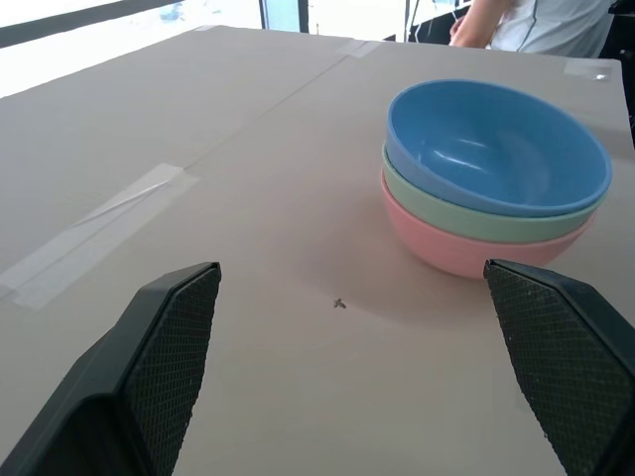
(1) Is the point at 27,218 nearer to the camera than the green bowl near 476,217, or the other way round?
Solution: Of the two, the green bowl near 476,217 and the point at 27,218, the one nearest the camera is the green bowl near 476,217.
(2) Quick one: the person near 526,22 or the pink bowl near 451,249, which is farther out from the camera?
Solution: Between the pink bowl near 451,249 and the person near 526,22, the object deeper in the scene is the person.
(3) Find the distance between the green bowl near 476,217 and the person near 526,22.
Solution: From the green bowl near 476,217 to the person near 526,22 it is 92.6 centimeters.
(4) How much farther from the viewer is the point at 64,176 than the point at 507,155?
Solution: How much farther the point at 64,176 is than the point at 507,155 from the camera: 10.5 centimeters.
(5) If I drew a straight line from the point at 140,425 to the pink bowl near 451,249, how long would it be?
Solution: The segment joining the point at 140,425 and the pink bowl near 451,249 has a length of 20.5 centimeters.
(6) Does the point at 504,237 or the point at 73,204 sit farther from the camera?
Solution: Given the point at 504,237 and the point at 73,204, the farther one from the lens is the point at 73,204.
